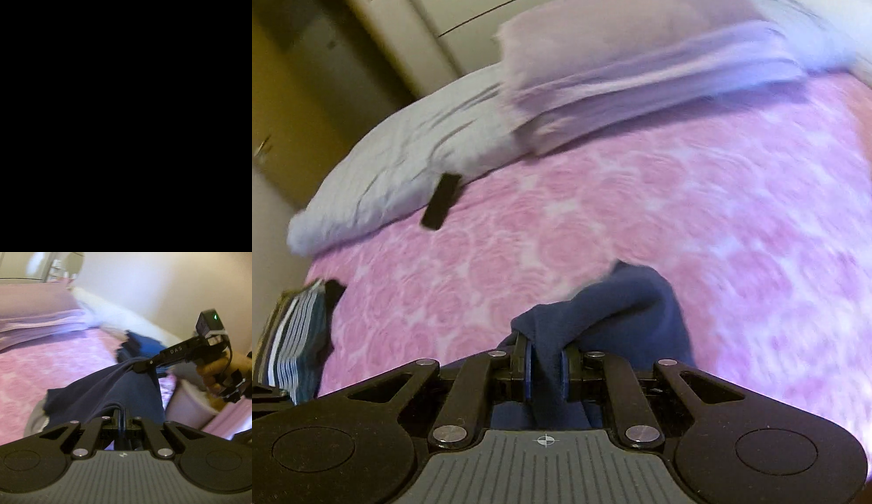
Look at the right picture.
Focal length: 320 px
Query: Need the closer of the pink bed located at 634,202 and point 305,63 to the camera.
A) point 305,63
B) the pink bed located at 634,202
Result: B
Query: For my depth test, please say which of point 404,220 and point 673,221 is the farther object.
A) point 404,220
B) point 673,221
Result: A
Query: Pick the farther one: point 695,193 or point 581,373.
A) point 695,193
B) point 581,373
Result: A
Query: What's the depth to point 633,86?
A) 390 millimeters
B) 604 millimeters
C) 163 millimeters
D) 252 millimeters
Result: B
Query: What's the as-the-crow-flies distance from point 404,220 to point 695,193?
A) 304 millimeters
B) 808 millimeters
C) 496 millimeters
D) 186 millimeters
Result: B
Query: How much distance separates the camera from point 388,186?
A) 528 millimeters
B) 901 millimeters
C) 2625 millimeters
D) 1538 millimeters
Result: B
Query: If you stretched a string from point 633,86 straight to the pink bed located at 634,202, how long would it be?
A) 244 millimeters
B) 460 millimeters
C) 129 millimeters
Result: A
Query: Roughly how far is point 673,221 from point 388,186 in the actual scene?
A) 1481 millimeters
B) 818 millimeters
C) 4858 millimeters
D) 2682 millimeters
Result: B
